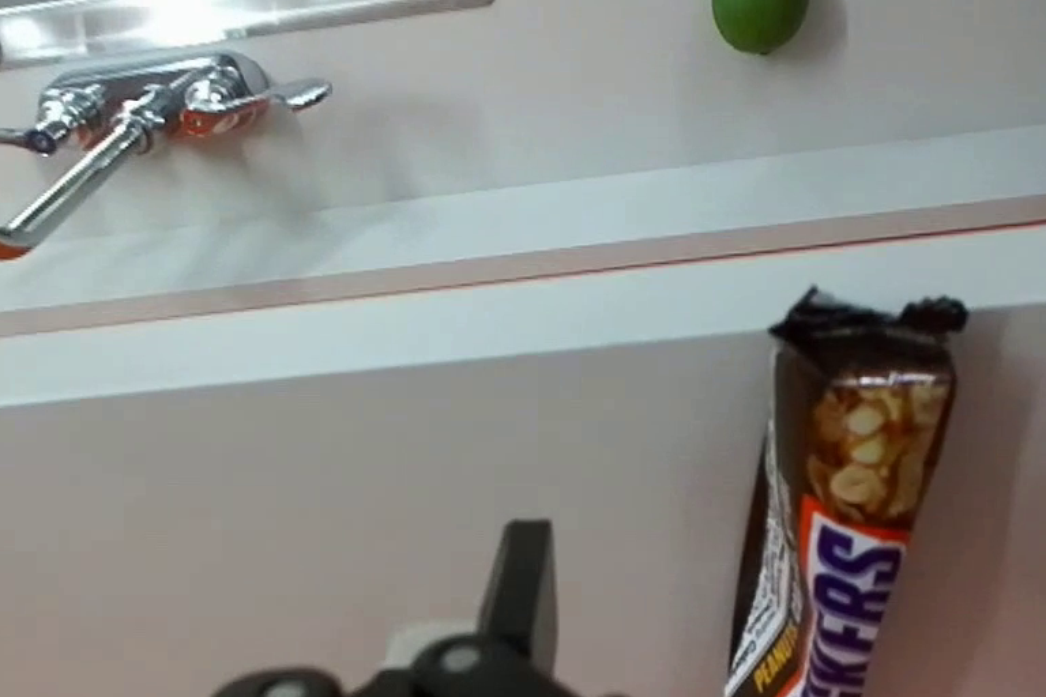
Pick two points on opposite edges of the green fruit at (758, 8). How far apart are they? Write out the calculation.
Physical span ≈ 5.8 cm
Edges: (712, 8), (806, 8)
Span in pixels = 806 − 712 = 94 px
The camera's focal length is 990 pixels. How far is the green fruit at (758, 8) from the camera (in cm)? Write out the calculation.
Depth = focal length × physical span ÷ span in pixels = 990 × 5.8 ÷ 94 = 61.1 cm
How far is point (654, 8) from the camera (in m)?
0.64
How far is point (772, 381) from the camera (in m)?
0.18
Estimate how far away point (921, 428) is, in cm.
16.5
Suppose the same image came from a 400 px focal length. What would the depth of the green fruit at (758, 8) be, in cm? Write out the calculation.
Depth = focal length × physical span ÷ span in pixels = 400 × 5.8 ÷ 94 = 24.7 cm
